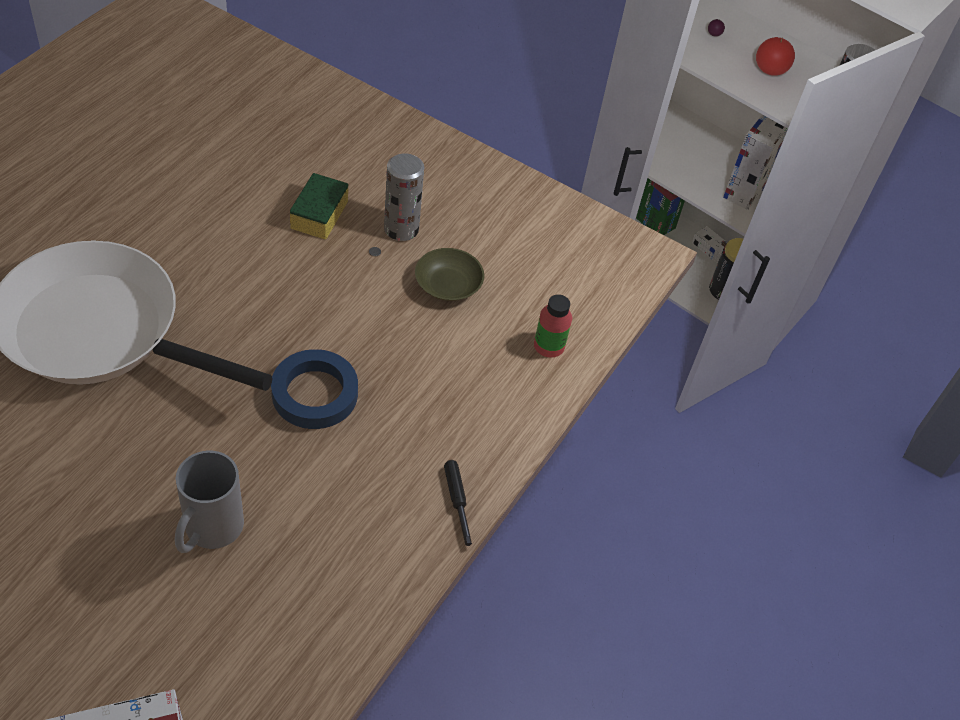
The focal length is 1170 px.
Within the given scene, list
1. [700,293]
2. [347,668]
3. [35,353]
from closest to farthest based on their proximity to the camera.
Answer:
[347,668] → [35,353] → [700,293]

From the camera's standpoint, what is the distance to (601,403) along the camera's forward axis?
255.3cm

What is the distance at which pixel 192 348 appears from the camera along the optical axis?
5.204ft

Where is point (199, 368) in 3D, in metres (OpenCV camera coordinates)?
(-0.364, 0.011, 1.514)

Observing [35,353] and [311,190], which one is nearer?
[35,353]

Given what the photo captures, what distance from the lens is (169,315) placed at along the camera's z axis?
1.569m

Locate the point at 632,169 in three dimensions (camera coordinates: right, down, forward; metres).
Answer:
(0.310, -0.387, 2.369)

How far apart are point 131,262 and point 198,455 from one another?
0.399m

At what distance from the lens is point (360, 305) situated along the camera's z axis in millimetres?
1663

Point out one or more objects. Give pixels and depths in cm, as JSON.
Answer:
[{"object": "bottle", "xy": [553, 327], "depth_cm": 158.9}, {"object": "pan", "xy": [96, 316], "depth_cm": 159.8}]

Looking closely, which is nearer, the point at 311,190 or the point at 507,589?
the point at 311,190

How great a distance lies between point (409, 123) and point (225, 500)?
81.3 cm

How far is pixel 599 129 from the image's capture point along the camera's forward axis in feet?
8.342

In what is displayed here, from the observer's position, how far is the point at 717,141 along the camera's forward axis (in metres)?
2.656

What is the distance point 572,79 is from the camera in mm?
3227

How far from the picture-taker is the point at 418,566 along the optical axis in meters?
1.420

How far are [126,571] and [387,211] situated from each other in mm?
639

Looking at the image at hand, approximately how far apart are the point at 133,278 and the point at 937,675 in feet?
5.427
